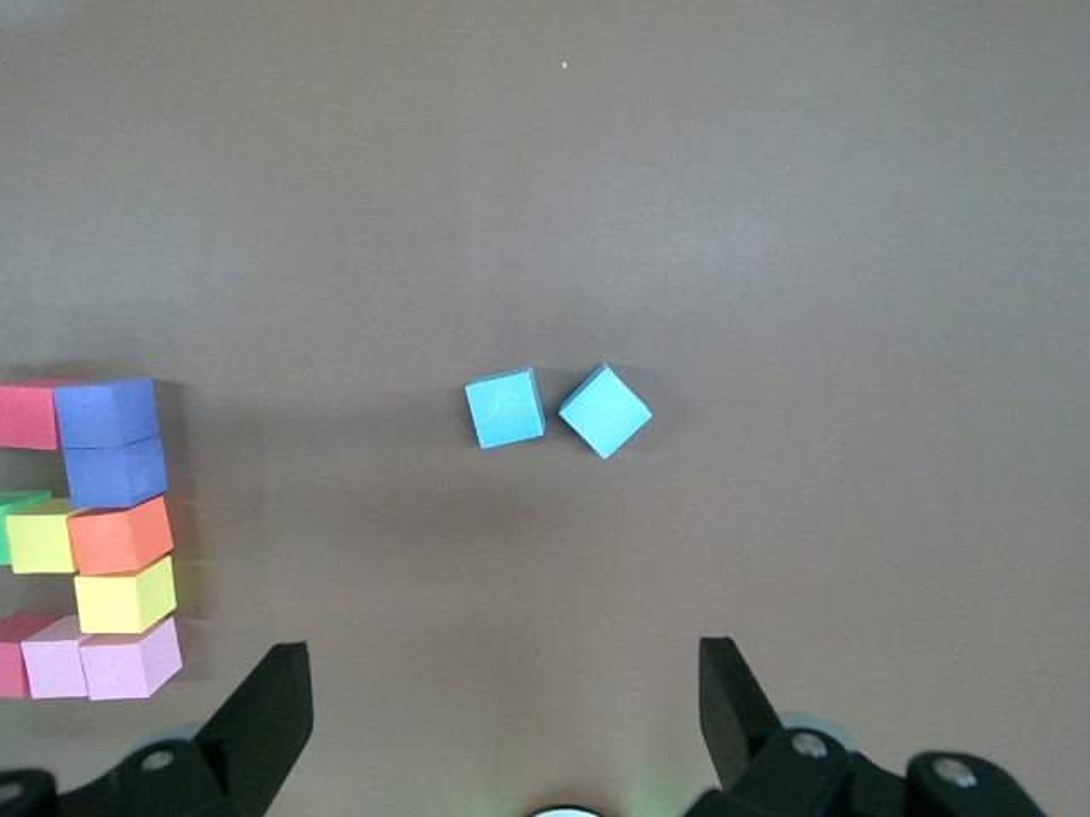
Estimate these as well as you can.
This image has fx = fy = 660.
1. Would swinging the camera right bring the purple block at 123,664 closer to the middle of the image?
no
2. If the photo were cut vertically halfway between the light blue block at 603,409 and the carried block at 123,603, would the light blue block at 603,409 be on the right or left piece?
right
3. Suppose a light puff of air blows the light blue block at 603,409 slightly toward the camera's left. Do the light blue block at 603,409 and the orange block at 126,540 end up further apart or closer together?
closer together
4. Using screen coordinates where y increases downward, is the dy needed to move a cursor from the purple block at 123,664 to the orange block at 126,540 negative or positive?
negative
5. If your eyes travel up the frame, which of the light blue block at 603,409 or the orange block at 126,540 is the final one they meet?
the light blue block
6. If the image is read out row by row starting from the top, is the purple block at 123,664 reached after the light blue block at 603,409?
yes
